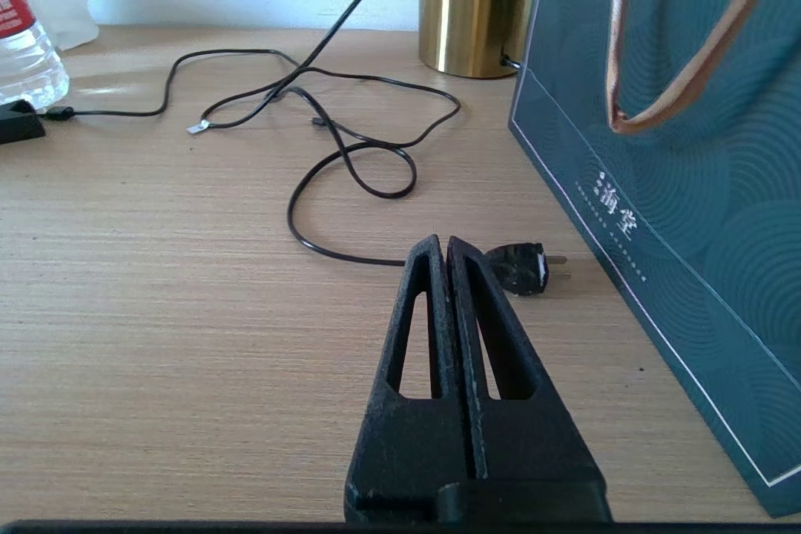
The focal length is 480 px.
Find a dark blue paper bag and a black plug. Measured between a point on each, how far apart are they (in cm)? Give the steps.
Dark blue paper bag: at (705, 223), depth ≈ 21.1 cm
Black plug: at (521, 269), depth ≈ 27.1 cm
Offset in the image plane ≈ 7.0 cm
Depth offset = 27.1 - 21.1 = 6.0 cm
Distance = sqrt(offset in the image plane^2 + depth offset^2) = sqrt(7.0^2 + 6.0^2) = 9.2 cm
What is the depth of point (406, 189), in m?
0.34
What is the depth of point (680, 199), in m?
0.22
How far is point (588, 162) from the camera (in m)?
0.29
